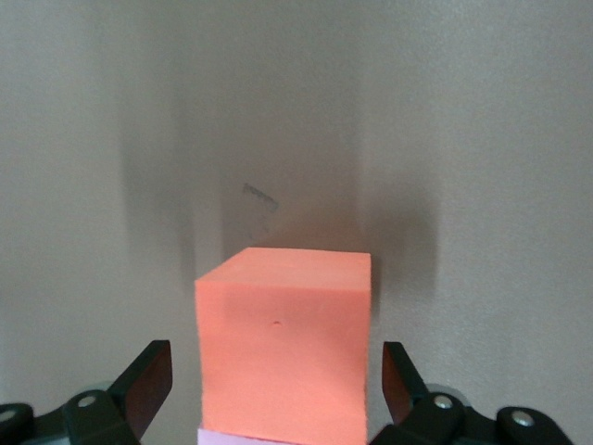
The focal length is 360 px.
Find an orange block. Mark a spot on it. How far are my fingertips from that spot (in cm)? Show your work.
Where the fingertips would meet: at (276, 362), depth ≈ 16.4 cm
Orange block: at (284, 312), depth ≈ 12.3 cm
Forward = object depth - fingertip depth = 12.3 - 16.4 = -4.1 cm
Right of the fingertips ≈ 0.5 cm
Down from the fingertips ≈ -3.3 cm
Straight-line distance = √(forward² + right² + down²) = √((-4.1)² + 0.5² + (-3.3)²) = 5.3 cm
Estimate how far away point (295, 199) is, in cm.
17.7
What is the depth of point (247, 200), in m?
0.182
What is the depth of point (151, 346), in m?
0.142
